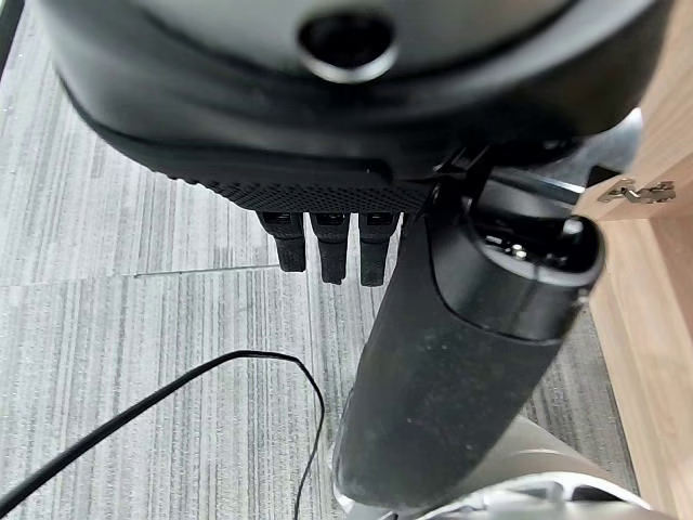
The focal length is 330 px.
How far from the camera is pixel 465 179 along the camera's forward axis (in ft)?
0.20

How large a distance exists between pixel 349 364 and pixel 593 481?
475mm

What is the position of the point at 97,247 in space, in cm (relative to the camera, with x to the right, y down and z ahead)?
(-49.8, -4.3, 62.8)

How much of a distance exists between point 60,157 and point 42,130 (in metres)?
0.09

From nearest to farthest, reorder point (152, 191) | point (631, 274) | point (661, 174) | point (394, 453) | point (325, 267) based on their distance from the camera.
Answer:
point (394, 453) < point (325, 267) < point (661, 174) < point (631, 274) < point (152, 191)

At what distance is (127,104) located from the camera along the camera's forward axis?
0.159ft

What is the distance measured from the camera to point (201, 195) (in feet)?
2.17

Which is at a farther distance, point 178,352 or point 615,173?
point 178,352

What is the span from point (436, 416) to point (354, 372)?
520mm

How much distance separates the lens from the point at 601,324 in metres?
0.57

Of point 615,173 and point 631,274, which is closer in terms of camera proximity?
point 615,173

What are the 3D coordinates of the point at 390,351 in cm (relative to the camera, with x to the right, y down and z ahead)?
(0.6, 1.7, 7.1)

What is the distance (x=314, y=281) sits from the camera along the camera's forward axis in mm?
614

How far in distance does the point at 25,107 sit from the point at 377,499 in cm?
106.6

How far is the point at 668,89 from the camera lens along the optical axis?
35.0cm

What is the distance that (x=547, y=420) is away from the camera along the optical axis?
54.8 cm

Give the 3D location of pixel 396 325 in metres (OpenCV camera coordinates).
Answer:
(0.007, 0.011, 0.068)

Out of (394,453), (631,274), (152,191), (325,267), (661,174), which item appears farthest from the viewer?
(152,191)

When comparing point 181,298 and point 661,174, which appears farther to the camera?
point 181,298

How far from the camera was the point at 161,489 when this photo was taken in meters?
0.51

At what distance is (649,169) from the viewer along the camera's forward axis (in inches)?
18.12

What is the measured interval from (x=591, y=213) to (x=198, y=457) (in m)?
0.76

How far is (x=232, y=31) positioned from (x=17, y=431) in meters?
0.79
